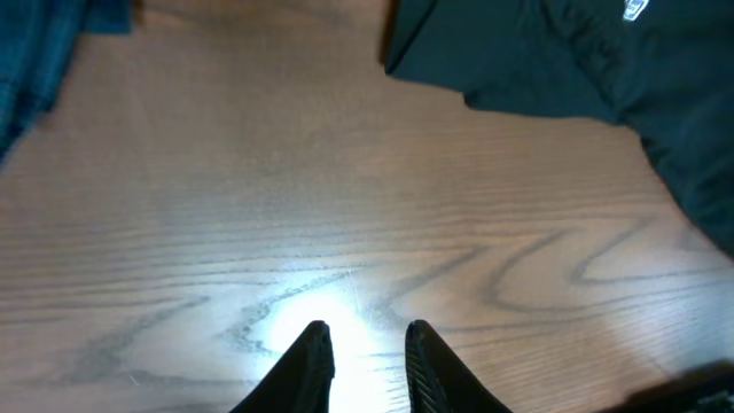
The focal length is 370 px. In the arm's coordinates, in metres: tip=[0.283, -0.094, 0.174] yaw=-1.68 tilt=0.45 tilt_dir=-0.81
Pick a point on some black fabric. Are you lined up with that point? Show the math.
Black fabric: pixel (541, 57)
Where the gripper would land: (293, 223)
Gap right in the image ≈ 0.199 m
Gap up in the image ≈ 0.130 m
Image right, in the arm's axes = (cos(yaw), sin(yaw)) = (cos(-1.68), sin(-1.68)) = (-0.109, -0.994)
Image up, in the arm's axes = (-sin(yaw), cos(yaw)) = (0.994, -0.109)
Move = gap right × image right + gap up × image up = 0.199 × (-0.109, -0.994) + 0.130 × (0.994, -0.109) = (0.108, -0.212) m
Target = tip + move = (0.283, -0.094) + (0.108, -0.212) = (0.391, -0.306) m
Distance to move = √(0.108² + (-0.212)²) = 0.238 m
Lined up (within 0.02 m)? 0.238 ≥ 0.02, so no
